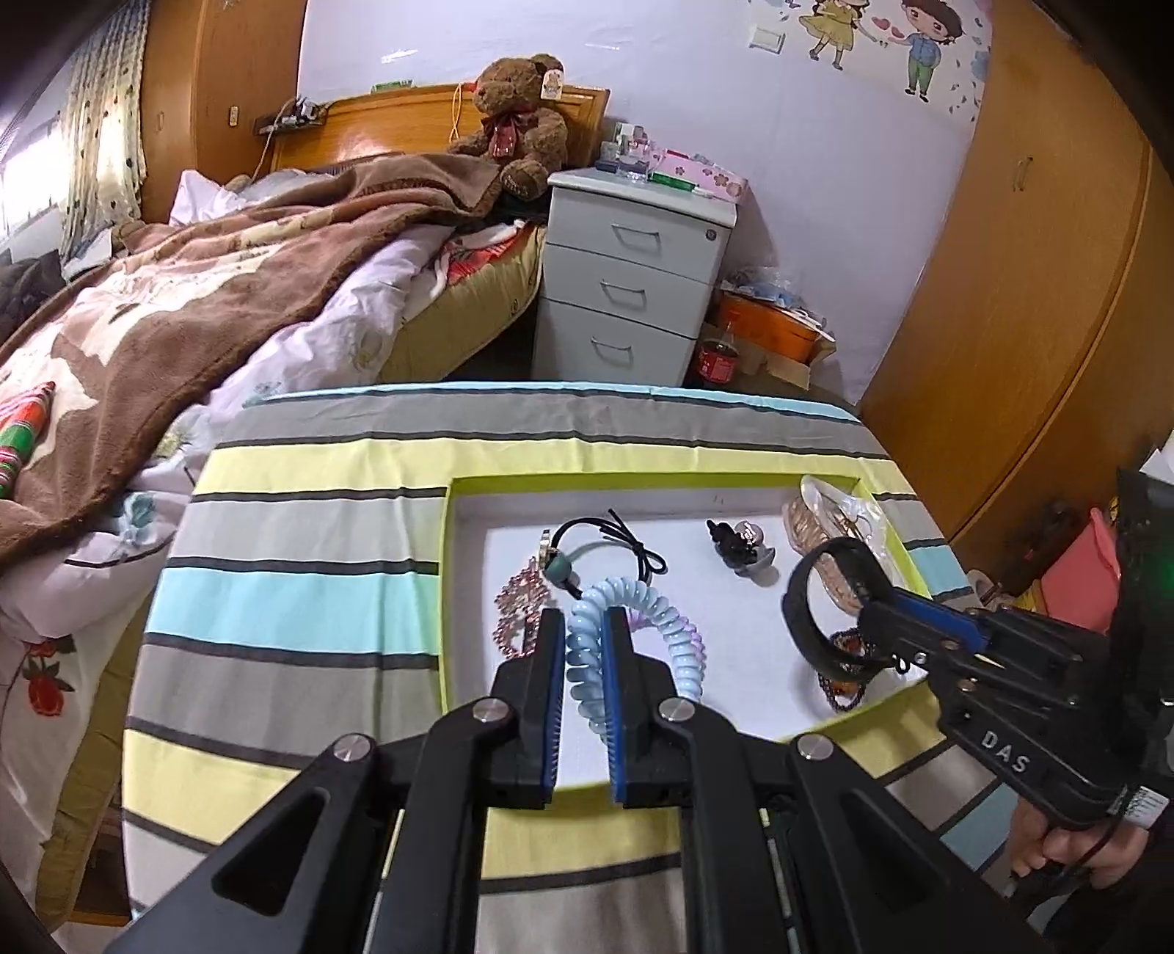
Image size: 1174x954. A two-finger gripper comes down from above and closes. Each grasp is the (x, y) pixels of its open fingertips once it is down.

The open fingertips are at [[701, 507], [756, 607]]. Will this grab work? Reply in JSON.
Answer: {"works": false, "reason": "blocked"}

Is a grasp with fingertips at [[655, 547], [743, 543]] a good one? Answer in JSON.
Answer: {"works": false, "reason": "finger_hits_object"}

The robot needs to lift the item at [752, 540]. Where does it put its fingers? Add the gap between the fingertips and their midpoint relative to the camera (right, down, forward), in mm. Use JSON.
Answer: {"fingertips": [[685, 537], [776, 563]], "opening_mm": 60, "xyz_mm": [89, 27, 252]}

